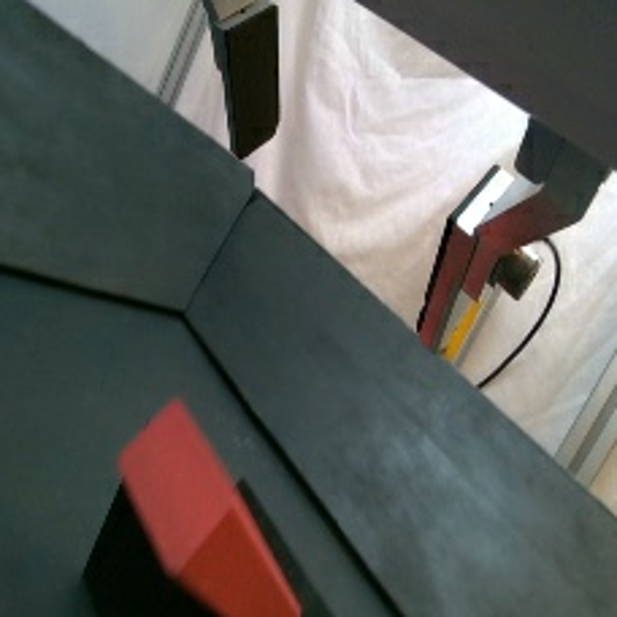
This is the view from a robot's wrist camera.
distant one of the point at (41, 212), the point at (323, 96)	The point at (323, 96).
sensor-to-point at (207, 223) distance	23 in.
depth at the point at (312, 250)	24 in.
depth to the point at (409, 615)	14 in.
